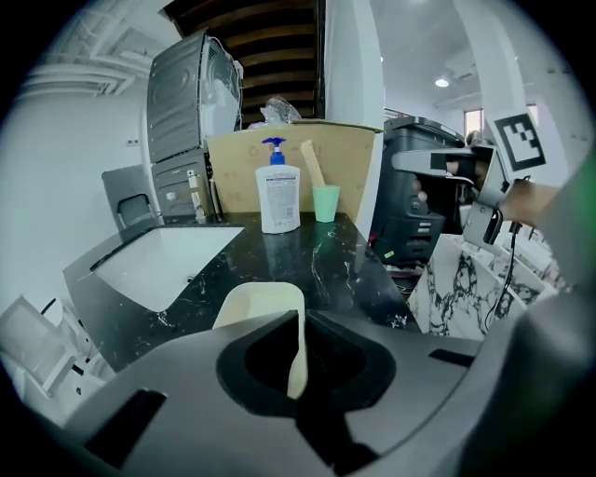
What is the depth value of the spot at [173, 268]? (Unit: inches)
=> Approximately 16.8 in.
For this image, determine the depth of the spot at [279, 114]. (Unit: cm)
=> It's 42.2 cm away.
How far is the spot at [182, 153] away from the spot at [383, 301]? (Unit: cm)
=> It comes to 105.5 cm.
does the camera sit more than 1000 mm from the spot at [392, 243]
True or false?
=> false
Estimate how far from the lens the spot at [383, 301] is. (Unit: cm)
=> About 14.6 cm.
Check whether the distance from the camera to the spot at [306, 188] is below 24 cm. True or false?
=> false
